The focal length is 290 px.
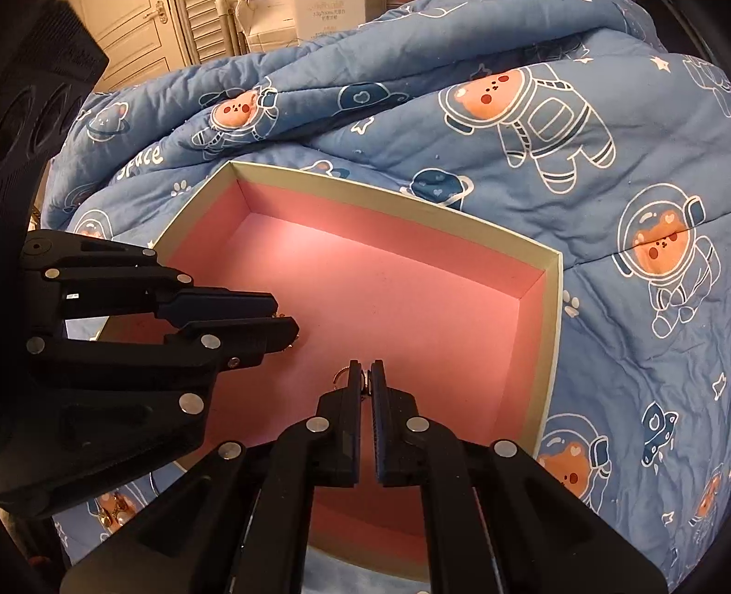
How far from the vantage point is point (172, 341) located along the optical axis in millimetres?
80

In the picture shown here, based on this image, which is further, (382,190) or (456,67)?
(456,67)

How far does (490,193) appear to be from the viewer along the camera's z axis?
0.540 feet

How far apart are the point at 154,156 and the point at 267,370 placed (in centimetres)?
22.7

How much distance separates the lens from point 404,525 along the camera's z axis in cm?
10.3

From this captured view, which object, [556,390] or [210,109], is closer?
[556,390]

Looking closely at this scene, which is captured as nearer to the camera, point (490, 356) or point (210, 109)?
point (490, 356)

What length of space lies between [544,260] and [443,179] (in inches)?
3.81

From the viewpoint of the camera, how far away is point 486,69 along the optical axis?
0.166 meters

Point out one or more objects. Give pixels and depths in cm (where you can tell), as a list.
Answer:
- gold ring (338, 376)
- pink-lined open box (552, 320): 10.3 cm
- door (132, 33)

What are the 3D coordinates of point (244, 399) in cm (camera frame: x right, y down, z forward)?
(-6.4, 5.4, 13.4)

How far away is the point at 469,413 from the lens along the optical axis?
0.425 feet

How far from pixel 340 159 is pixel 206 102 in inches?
5.77

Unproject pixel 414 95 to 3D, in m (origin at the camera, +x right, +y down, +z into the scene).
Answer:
(0.038, -0.156, 0.178)

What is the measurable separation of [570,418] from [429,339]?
0.327ft

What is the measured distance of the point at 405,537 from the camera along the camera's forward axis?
0.328ft

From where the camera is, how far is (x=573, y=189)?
12.5 cm

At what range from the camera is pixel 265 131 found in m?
0.197
